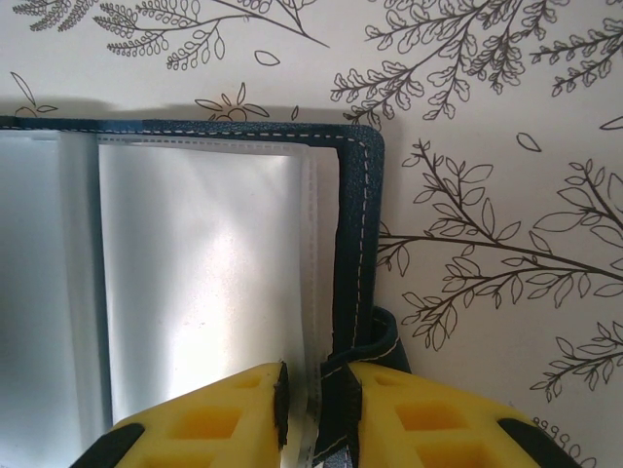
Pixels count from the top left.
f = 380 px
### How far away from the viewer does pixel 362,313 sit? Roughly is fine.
about 3 in

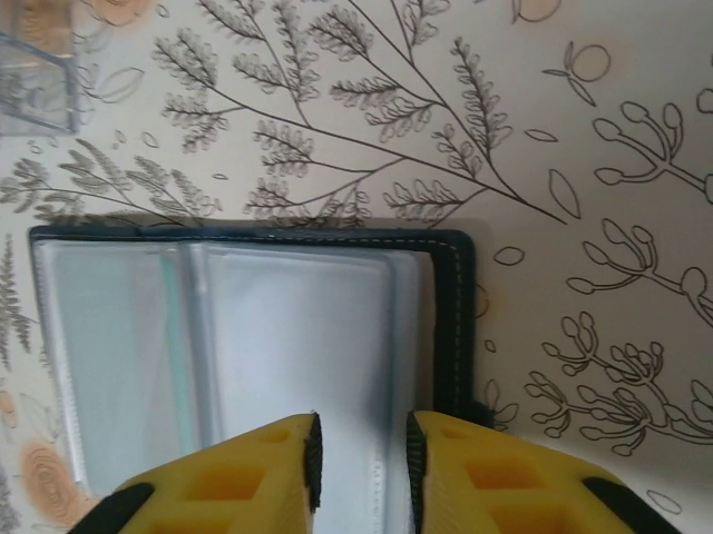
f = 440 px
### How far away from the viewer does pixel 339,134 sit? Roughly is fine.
about 4 in

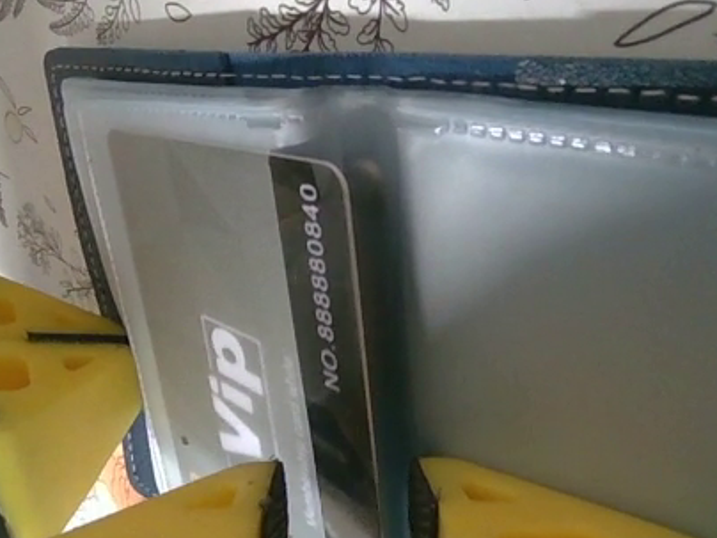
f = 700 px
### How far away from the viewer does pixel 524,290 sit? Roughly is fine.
about 3 in

